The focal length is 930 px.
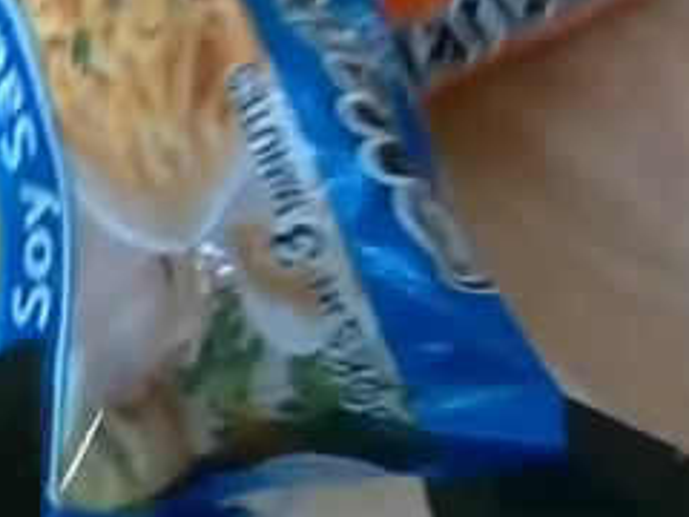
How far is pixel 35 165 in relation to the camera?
124 mm

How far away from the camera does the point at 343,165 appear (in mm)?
99

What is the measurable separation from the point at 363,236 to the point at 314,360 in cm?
1.4

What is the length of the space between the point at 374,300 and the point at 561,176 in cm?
5.6

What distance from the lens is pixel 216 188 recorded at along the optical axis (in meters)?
0.105

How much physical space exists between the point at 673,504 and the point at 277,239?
4.5cm

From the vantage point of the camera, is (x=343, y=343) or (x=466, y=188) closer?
(x=343, y=343)

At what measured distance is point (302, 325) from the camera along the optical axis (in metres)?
0.098

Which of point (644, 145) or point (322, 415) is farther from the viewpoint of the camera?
point (644, 145)

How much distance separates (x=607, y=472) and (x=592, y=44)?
80 millimetres

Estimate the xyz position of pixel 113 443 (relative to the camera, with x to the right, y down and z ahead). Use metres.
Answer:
(-0.027, 0.022, 0.108)

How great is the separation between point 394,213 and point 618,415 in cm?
5.4

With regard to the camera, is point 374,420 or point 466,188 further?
point 466,188

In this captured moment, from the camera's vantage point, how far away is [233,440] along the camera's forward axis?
101 mm

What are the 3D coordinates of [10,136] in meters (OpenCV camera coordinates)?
(-0.048, -0.018, 0.127)

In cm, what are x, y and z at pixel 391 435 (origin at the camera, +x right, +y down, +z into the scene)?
(0.4, 1.7, 9.3)

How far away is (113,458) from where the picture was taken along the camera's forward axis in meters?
0.108

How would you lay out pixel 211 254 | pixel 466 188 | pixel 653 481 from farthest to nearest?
pixel 466 188
pixel 211 254
pixel 653 481

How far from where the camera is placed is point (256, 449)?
10.0cm

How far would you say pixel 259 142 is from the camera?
0.336 feet

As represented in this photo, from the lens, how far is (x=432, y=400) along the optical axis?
9.2cm

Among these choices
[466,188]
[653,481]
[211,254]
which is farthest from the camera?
[466,188]

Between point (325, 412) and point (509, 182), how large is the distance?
0.202ft
